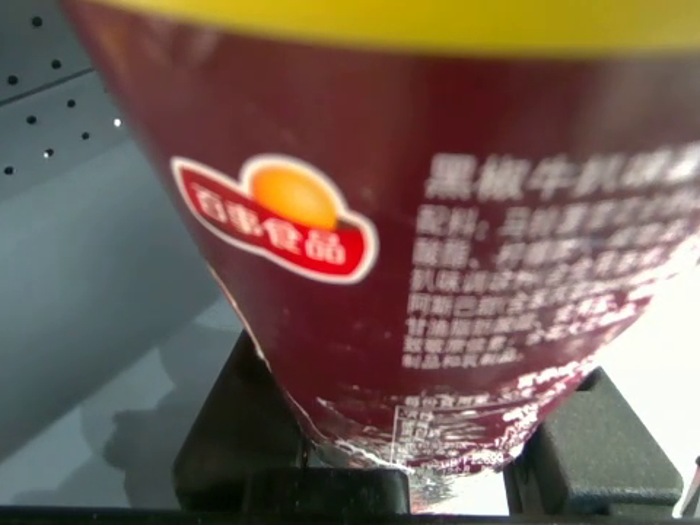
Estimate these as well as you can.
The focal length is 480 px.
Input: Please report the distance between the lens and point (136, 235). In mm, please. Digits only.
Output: 283
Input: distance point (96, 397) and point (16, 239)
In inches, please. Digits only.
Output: 4.6
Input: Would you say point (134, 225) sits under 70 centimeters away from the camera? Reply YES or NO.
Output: YES.
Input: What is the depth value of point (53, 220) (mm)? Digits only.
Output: 284
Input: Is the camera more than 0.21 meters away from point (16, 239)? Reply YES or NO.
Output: YES.
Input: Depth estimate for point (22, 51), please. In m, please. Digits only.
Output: 0.267
